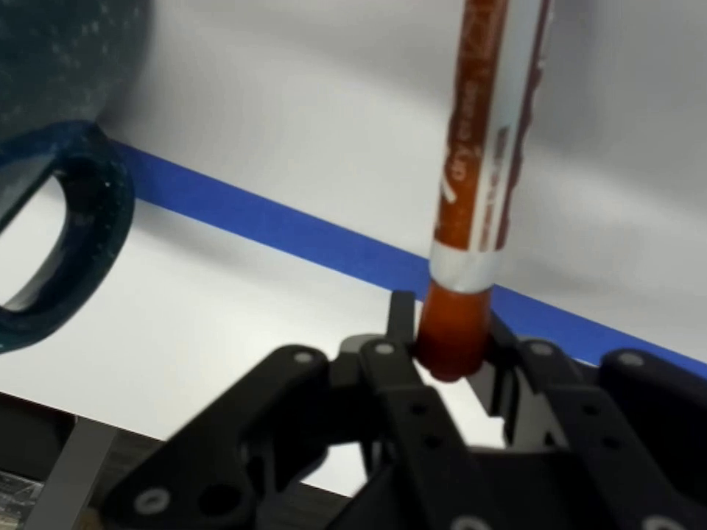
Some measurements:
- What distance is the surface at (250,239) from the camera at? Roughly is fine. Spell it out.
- Twenty centimetres.
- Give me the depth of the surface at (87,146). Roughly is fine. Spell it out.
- Fourteen centimetres.
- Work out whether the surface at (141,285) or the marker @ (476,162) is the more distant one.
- The surface at (141,285).
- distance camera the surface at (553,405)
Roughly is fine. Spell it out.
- Ten centimetres.
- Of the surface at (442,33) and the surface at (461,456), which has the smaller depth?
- The surface at (461,456).
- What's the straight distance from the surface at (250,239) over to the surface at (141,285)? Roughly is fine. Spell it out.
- Seven centimetres.
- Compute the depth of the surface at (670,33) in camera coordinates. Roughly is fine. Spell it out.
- Twelve centimetres.
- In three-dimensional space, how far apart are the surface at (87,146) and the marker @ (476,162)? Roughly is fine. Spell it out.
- Ten centimetres.
